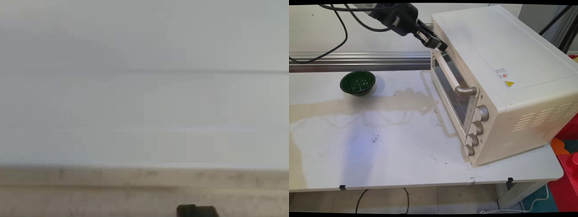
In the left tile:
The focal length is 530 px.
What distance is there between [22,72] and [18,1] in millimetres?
42

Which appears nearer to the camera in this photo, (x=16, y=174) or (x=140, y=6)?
(x=16, y=174)

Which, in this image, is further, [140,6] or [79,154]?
[140,6]

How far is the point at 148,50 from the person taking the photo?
0.257 metres

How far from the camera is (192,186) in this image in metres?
0.241

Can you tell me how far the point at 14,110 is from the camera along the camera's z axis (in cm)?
23.3

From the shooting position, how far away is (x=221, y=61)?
0.846 ft

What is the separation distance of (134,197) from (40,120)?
0.057 m

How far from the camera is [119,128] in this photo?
234 mm

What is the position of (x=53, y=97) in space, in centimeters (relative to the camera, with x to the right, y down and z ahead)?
(-4.1, -0.5, 23.9)

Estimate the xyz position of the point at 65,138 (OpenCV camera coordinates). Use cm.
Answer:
(-3.5, 1.3, 22.9)

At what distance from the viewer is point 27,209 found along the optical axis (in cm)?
24.8

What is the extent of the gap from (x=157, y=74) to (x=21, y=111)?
0.066m

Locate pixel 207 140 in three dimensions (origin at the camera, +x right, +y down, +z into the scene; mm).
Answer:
(28, 14, 237)

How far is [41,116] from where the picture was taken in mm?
233

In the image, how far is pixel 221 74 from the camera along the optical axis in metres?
0.254

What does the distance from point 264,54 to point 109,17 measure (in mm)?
77

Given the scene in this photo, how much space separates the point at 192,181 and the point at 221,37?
0.074 m

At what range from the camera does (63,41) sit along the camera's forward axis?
25.5 cm

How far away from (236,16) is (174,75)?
49mm
